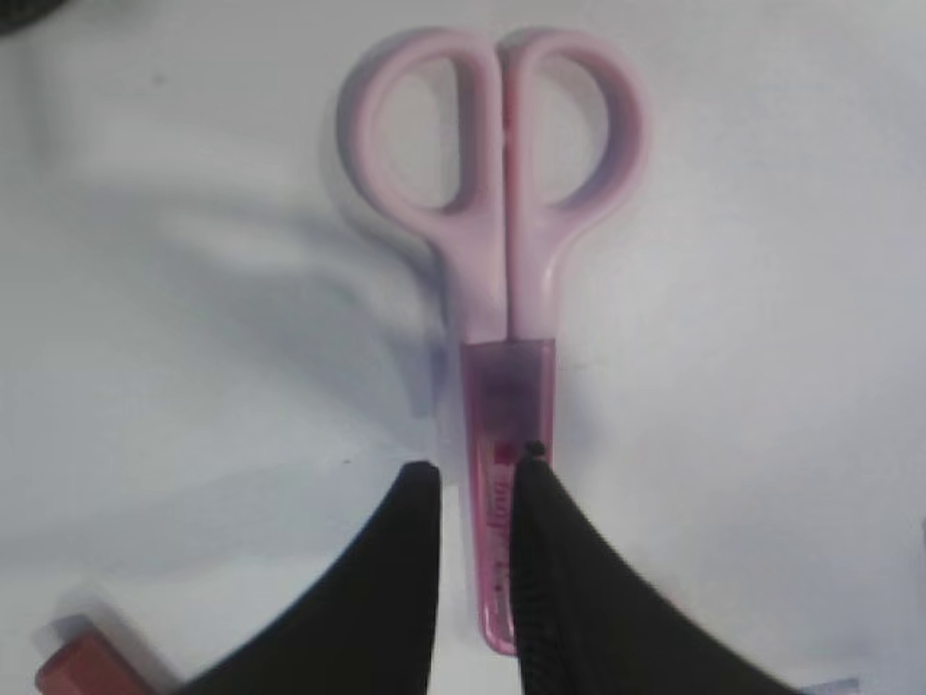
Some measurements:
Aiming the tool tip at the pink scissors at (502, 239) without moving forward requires 0 cm right and 4 cm up.
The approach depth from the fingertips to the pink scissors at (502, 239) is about 3 cm.
